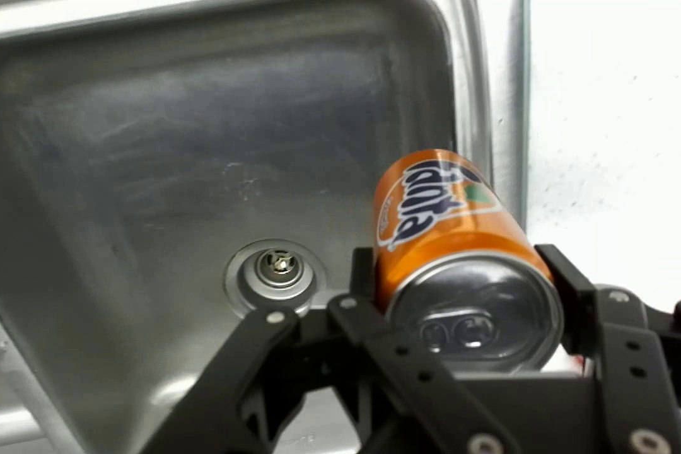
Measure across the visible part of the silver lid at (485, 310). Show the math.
Physical span ≈ 5.1 cm
Edges: (388, 312), (561, 310)
Span in pixels = √((561 − 388)² + (312 − 310)²) = 173 px
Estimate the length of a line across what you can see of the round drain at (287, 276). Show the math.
Physical span ≈ 10.9 cm
Edges: (225, 279), (324, 275)
Span in pixels = √((324 − 225)² + (279 − 275)²) = 99 px
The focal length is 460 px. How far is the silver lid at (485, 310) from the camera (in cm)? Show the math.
Distance from the camera = focal length × physical span / span in pixels = 460 × 5.1 / 173 = 13.6 cm
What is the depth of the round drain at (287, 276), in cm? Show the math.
Distance from the camera = focal length × physical span / span in pixels = 460 × 10.9 / 99 = 50.6 cm
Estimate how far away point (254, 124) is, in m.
0.43
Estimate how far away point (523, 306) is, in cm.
13.6
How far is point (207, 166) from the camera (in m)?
0.44
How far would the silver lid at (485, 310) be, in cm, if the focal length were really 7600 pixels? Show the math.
Distance from the camera = focal length × physical span / span in pixels = 7600 × 5.1 / 173 = 224.0 cm
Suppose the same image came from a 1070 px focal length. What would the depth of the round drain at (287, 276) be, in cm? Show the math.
Distance from the camera = focal length × physical span / span in pixels = 1070 × 10.9 / 99 = 117.8 cm
